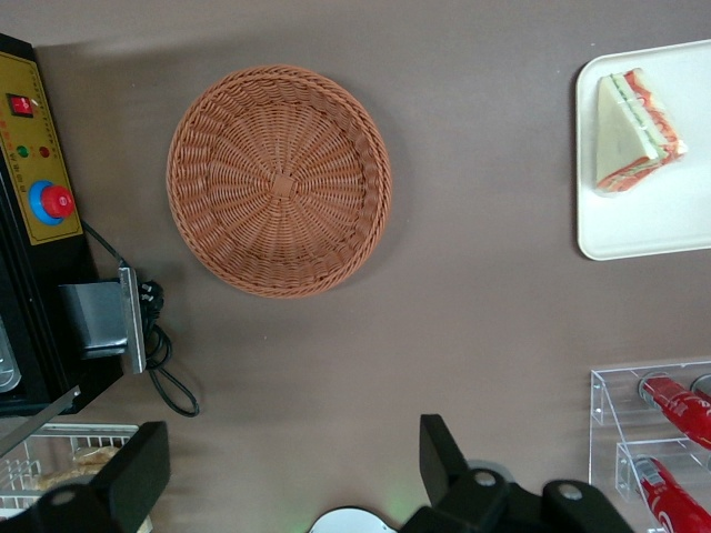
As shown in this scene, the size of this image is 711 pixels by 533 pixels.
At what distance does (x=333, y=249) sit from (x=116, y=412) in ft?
1.525

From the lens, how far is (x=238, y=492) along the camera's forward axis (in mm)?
736

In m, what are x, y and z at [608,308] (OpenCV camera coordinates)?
(0.365, 0.053, 0.626)

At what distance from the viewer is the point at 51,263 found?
557 mm

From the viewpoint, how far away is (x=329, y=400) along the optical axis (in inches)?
26.95

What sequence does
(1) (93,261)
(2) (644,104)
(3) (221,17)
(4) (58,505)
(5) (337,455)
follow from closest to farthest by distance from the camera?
1. (4) (58,505)
2. (2) (644,104)
3. (3) (221,17)
4. (1) (93,261)
5. (5) (337,455)

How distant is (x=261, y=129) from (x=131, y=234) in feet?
0.833

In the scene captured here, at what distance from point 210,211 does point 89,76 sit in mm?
244

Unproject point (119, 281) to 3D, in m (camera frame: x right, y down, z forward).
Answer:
(-0.323, 0.013, 0.578)

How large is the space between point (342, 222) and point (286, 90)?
7.26 inches

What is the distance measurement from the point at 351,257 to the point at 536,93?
0.323 m

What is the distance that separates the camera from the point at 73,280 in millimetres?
599

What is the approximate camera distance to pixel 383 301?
25.20 inches

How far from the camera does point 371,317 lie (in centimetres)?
64.7

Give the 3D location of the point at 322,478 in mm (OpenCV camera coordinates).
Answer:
(-60, 346, 721)

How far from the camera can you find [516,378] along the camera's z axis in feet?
2.163

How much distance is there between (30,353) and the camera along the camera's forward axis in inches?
20.57

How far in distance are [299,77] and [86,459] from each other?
0.684m

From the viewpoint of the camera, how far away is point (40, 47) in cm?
57.7

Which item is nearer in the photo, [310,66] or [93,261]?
[310,66]

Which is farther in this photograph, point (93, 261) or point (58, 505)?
point (93, 261)

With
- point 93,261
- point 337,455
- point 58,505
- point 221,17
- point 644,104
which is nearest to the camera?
point 58,505

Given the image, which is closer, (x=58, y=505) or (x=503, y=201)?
(x=58, y=505)
